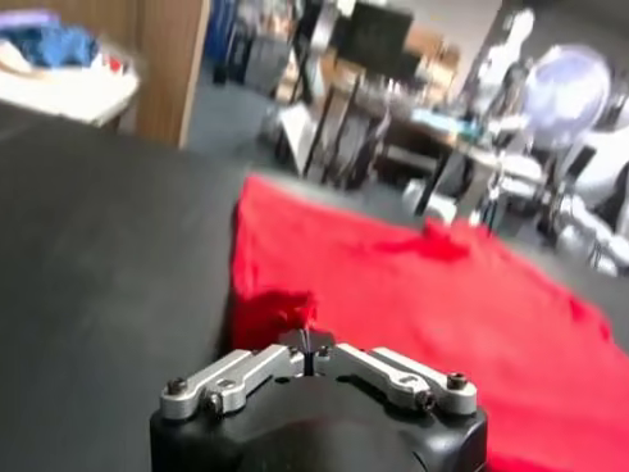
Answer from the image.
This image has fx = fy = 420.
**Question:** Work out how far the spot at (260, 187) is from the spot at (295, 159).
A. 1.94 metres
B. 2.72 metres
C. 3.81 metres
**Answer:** B

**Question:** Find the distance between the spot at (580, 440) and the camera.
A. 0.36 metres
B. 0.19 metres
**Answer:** A

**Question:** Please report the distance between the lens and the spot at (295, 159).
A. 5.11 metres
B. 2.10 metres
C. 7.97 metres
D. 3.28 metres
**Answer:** D

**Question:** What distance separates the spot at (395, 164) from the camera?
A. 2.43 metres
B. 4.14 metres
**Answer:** B

